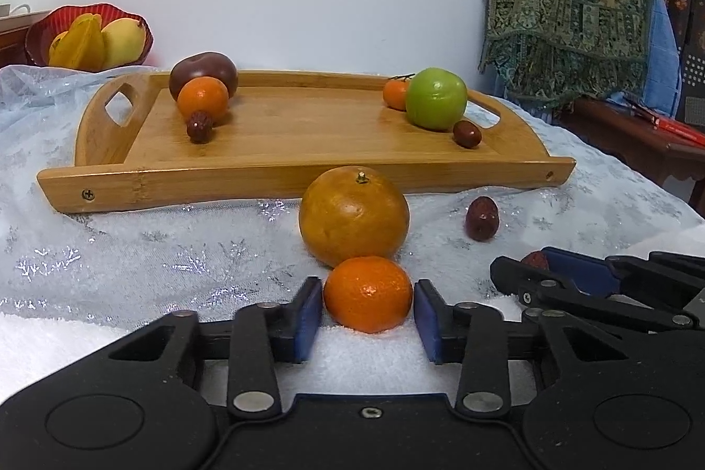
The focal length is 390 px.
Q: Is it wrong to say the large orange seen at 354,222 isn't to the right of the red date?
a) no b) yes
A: b)
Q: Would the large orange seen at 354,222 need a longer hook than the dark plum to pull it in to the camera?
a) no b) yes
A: a)
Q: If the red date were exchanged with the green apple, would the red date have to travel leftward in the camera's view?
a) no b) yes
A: a)
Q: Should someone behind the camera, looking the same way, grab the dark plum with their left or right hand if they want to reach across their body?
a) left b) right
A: b)
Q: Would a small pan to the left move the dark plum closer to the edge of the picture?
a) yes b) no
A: b)
